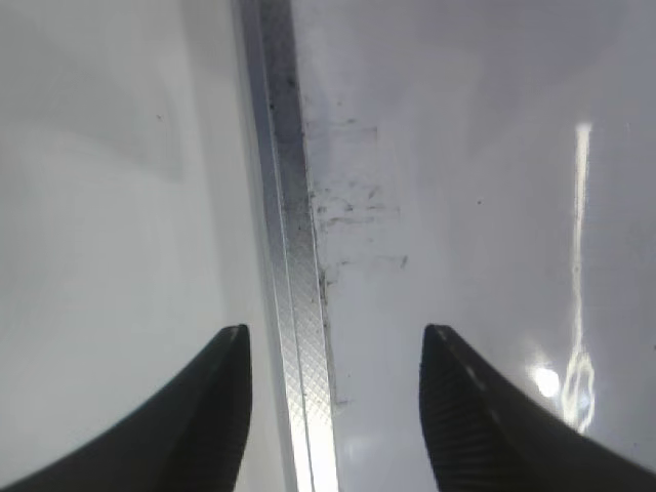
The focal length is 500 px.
Question: what depth is the point at x=278, y=82 at
Answer: 6.5 inches.

Question: Give me the range from the camera to the point at x=297, y=248.
Answer: 7.0 inches.

Question: Compute the depth of the point at x=3, y=49 in camera coordinates.
Answer: 5.9 inches.

Question: distance camera the point at x=104, y=257
Answer: 6.5 inches.

